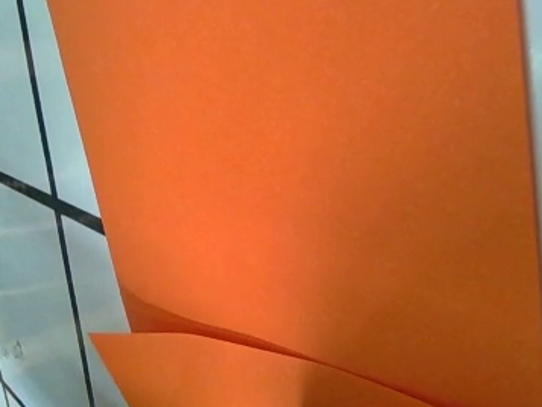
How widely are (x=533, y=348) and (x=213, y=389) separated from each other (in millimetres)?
66

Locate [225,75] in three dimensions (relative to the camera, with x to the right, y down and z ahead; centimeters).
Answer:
(-0.6, -1.8, 8.8)

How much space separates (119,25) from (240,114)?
3.5 cm

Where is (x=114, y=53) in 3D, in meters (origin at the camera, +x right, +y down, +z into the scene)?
(-0.028, -0.027, 0.111)

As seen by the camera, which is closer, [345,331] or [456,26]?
[456,26]

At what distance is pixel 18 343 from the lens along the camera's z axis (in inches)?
8.66

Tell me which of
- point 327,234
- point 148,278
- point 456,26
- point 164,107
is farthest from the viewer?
point 148,278

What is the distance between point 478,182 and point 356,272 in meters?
0.02

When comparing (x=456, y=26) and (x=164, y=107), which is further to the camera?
(x=164, y=107)

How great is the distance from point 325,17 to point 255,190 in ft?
0.09

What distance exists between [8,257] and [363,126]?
166mm

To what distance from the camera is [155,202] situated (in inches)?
4.41

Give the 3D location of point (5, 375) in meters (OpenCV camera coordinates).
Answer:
(-0.111, 0.072, 0.251)

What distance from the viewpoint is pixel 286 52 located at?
0.08 m

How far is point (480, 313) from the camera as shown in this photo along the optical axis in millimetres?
64

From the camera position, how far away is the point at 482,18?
0.187ft

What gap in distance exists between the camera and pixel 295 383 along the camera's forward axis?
0.09 m

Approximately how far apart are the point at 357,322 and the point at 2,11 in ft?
0.40

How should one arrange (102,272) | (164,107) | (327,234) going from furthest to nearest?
1. (102,272)
2. (164,107)
3. (327,234)

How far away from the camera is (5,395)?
261mm

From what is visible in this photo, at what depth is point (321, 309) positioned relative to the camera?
8.4cm

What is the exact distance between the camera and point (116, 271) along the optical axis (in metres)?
0.13

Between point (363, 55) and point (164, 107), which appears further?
point (164, 107)
